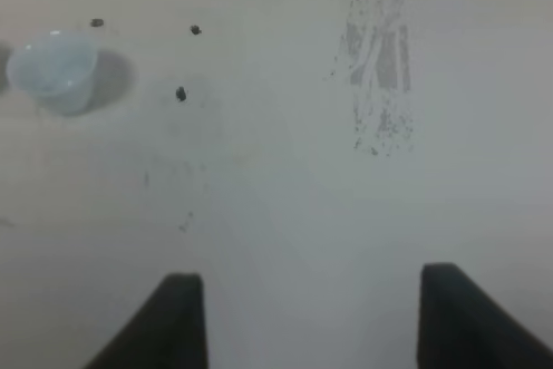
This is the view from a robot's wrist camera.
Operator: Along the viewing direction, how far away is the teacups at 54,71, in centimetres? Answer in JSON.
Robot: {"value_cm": 46.8}
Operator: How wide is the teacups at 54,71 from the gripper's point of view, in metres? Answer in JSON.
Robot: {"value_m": 0.052}
